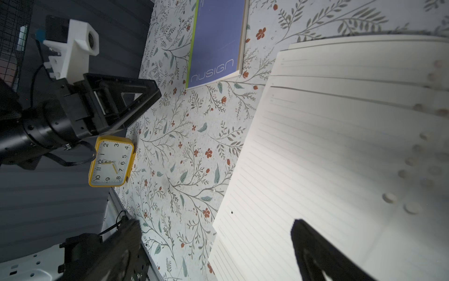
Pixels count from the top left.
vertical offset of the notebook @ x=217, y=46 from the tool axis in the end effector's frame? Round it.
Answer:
0.10 m up
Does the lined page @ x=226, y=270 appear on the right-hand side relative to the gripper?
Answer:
Yes
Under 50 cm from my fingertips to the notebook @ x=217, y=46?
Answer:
Yes
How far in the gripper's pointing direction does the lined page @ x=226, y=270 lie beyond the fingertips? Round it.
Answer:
0.06 m
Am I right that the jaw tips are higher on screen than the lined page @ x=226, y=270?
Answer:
Yes
